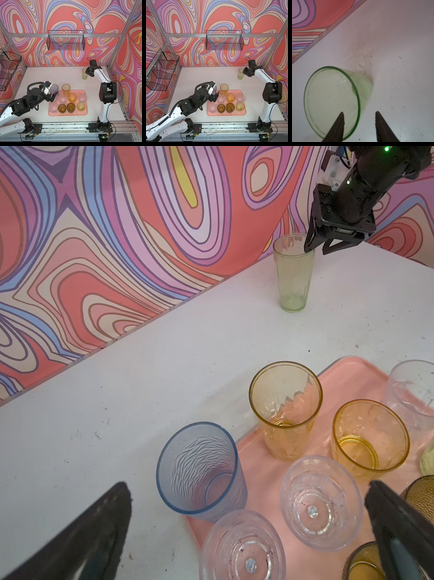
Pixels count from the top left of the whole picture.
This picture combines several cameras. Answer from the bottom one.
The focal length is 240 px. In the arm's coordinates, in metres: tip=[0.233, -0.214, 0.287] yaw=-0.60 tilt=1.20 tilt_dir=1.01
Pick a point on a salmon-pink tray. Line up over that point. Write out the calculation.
Salmon-pink tray: pixel (249, 457)
Spot straight below the gripper: (271, 561)
Gap right in the image ~ -0.026 m
Gap up in the image ~ 0.119 m
Image right, in the arm's axes = (cos(yaw), sin(yaw)) = (cos(-0.60), sin(-0.60)) = (0.825, -0.565)
Image up, in the arm's axes = (-sin(yaw), cos(yaw)) = (0.565, 0.825)
Move = gap right * image right + gap up * image up = -0.026 * (0.825, -0.565) + 0.119 * (0.565, 0.825) = (0.046, 0.113) m
Target = tip + move = (0.233, -0.214) + (0.046, 0.113) = (0.279, -0.101) m
Length of the move = sqrt(0.046**2 + 0.113**2) = 0.122 m
Already lined up (within 0.02 m)? 0.122 >= 0.02, so no
